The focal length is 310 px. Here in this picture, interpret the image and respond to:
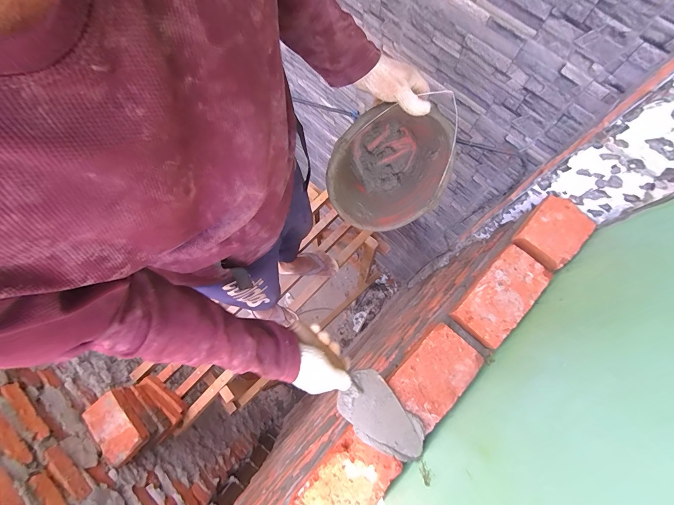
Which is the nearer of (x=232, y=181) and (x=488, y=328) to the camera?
(x=232, y=181)

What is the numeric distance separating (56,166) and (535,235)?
721 millimetres

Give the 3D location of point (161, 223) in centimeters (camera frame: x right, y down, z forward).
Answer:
(-13.4, -2.2, 23.7)

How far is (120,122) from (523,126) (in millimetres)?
790

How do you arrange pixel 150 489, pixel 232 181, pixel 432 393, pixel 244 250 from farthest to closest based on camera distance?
1. pixel 150 489
2. pixel 432 393
3. pixel 244 250
4. pixel 232 181

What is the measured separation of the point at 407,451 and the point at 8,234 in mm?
580

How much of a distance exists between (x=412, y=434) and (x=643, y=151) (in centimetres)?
58.8

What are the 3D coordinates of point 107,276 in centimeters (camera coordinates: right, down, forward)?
(-17.9, 1.9, 24.1)

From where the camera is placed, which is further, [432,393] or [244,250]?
[432,393]

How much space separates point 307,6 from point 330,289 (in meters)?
2.207

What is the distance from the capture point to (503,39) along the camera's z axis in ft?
1.965

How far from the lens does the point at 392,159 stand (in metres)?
0.741

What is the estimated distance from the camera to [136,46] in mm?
155

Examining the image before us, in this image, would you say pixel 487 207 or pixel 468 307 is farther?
pixel 487 207

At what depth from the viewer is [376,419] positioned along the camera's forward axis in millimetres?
539

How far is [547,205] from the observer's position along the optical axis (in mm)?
642

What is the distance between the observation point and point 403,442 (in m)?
0.529

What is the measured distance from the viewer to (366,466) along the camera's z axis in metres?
0.523

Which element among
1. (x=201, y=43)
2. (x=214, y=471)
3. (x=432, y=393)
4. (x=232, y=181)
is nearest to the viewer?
(x=201, y=43)

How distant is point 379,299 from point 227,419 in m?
1.306

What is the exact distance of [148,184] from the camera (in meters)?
0.200

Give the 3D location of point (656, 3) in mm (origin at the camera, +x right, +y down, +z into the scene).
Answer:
(436, -340, 423)

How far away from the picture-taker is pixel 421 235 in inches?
61.35
